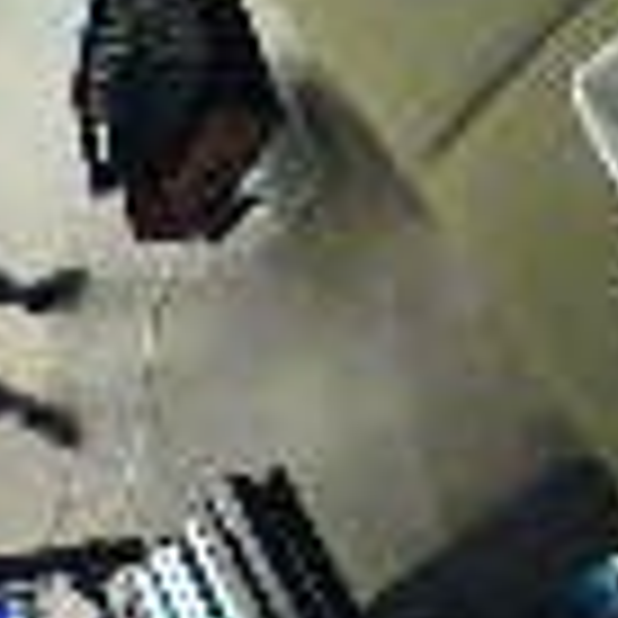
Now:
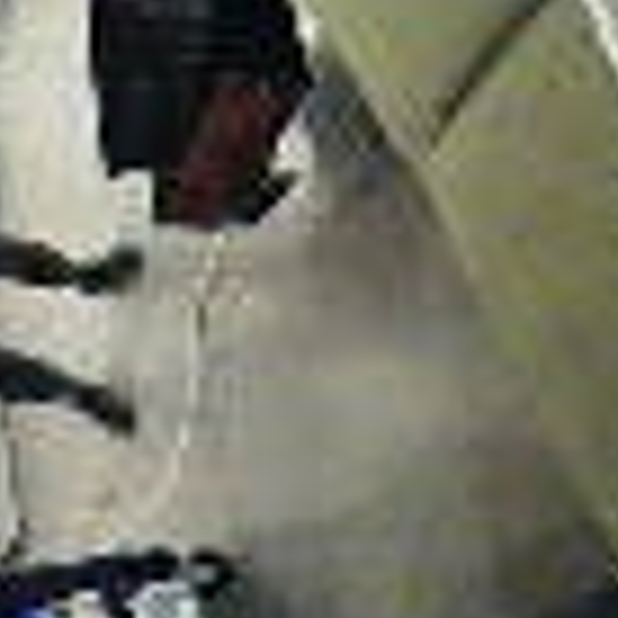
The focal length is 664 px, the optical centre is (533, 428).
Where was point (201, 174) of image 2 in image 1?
[182, 194]
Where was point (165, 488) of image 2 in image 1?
[122, 495]
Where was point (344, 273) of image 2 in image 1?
[310, 291]
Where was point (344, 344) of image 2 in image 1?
[303, 347]
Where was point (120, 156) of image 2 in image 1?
[117, 179]
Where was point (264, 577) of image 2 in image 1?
hidden
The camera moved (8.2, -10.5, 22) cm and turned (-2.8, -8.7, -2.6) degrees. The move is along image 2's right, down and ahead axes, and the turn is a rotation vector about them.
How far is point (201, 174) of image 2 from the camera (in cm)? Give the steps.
In image 1: (182, 194)
Lens distortion: too large to triangulate
Estimated depth ≈ 95.6 cm
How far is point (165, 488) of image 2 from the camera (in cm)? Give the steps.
In image 1: (122, 495)
Lens distortion: too large to triangulate
Estimated depth ≈ 169.7 cm
